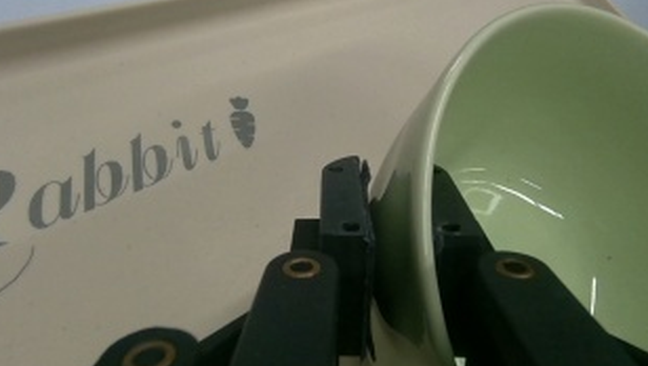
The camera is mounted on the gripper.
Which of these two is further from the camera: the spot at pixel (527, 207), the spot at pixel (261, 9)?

the spot at pixel (261, 9)

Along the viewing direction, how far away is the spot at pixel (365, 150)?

approx. 166 millimeters

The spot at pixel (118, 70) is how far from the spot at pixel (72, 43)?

approx. 15 millimeters

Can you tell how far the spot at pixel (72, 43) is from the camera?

approx. 140 millimeters

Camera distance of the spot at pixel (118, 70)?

approx. 146 millimeters

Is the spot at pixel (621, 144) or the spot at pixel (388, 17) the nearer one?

the spot at pixel (621, 144)

